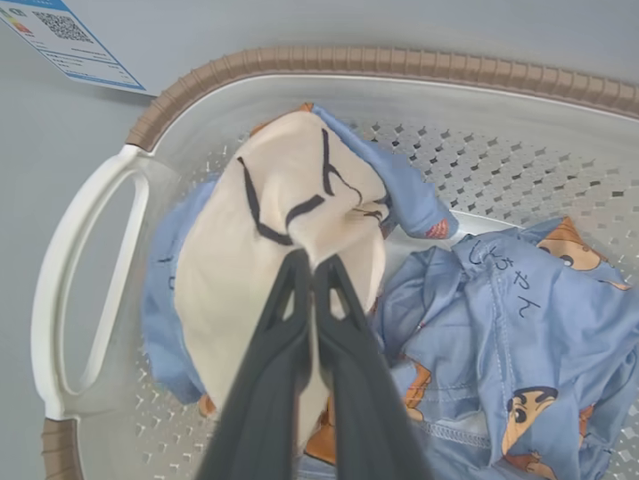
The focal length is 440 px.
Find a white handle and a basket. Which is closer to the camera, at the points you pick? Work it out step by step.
White handle: pixel (78, 219), depth ≈ 16.7 cm
Basket: pixel (538, 142), depth ≈ 20.8 cm
Depths: 16.7 < 20.8
Closer: white handle
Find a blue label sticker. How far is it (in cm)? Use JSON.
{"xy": [27, 5], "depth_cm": 23.5}
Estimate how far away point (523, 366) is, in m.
0.21
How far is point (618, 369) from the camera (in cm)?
22.2
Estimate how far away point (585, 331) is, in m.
0.22
